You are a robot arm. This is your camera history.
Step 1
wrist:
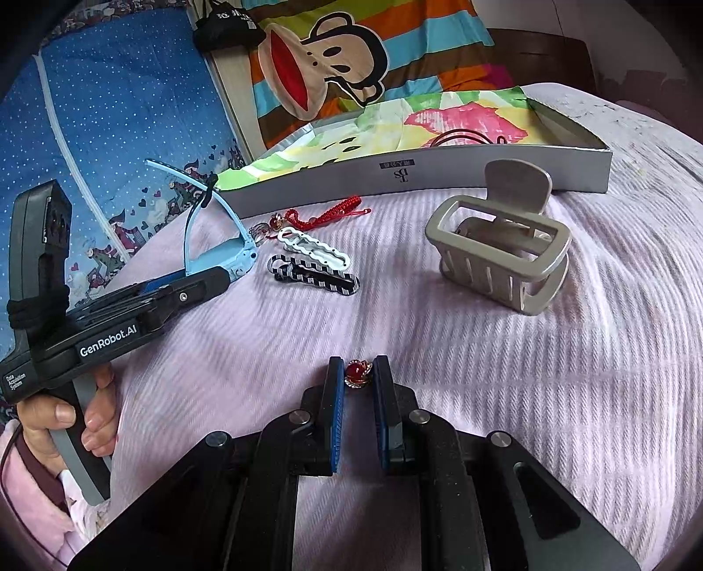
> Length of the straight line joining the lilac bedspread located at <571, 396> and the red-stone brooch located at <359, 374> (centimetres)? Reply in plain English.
The vector from the lilac bedspread located at <571, 396> to the red-stone brooch located at <359, 374> has a length of 8.3cm.
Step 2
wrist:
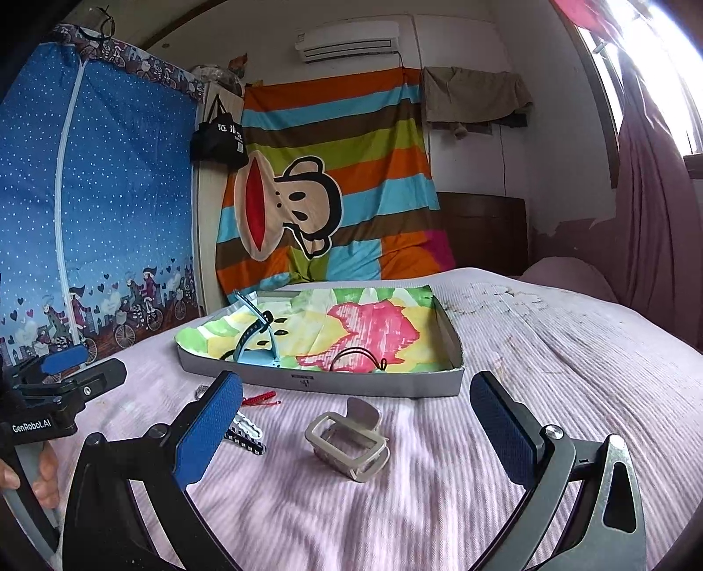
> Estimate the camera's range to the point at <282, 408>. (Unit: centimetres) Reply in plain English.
The range from the camera to the point at <282, 408> is 24.5cm.
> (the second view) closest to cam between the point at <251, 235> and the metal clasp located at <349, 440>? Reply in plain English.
Depth-wise, of the point at <251, 235> and the metal clasp located at <349, 440>, the nearer is the metal clasp located at <349, 440>.
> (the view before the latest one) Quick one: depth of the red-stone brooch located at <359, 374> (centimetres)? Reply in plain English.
From where the picture was taken, the red-stone brooch located at <359, 374> is about 10.7cm away.
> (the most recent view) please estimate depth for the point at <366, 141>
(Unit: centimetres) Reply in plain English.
The point at <366, 141> appears at a camera distance of 154.1cm.
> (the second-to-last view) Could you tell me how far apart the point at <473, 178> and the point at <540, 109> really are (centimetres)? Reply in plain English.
The point at <473, 178> and the point at <540, 109> sit about 22.2cm from each other.
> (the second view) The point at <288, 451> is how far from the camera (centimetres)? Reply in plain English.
The z-distance from the camera to the point at <288, 451> is 19.7cm.
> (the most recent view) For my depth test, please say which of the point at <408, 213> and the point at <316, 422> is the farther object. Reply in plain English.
Of the two, the point at <408, 213> and the point at <316, 422>, the farther is the point at <408, 213>.
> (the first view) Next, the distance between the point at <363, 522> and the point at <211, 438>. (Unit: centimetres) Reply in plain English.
The distance of the point at <363, 522> from the point at <211, 438> is about 5.4cm.
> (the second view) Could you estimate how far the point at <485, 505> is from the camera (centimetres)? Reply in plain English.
The picture puts the point at <485, 505> at a depth of 12.0cm.
